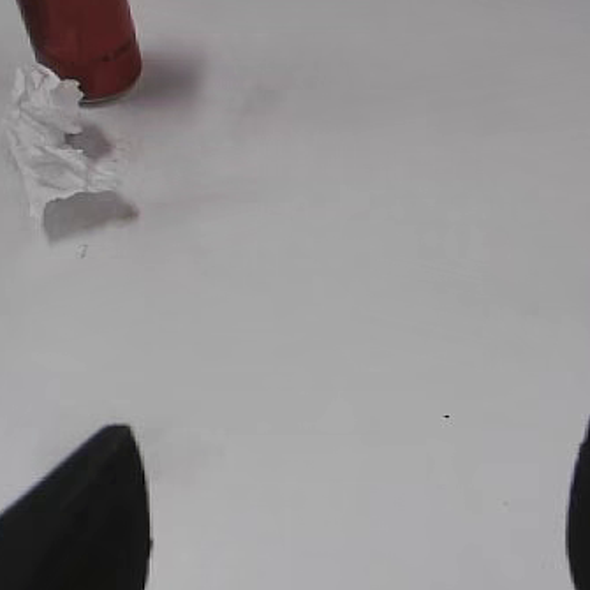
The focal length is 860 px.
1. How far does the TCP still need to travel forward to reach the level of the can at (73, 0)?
0.411 m
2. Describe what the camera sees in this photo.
A red cylindrical object, like a can, stands partly out of view at the top left of a plain pale surface, with a crumpled white piece of paper or tissue beside it. The dark tips of a gripper show at the bottom left and right edges. The rest of the surface is mostly empty apart from faint smudges and tiny specks.
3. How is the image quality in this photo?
The picture is somewhat soft and grainy, with dull, greyish lighting.
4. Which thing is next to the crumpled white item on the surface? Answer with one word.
Can
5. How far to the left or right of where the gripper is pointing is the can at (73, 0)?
0.153 m left
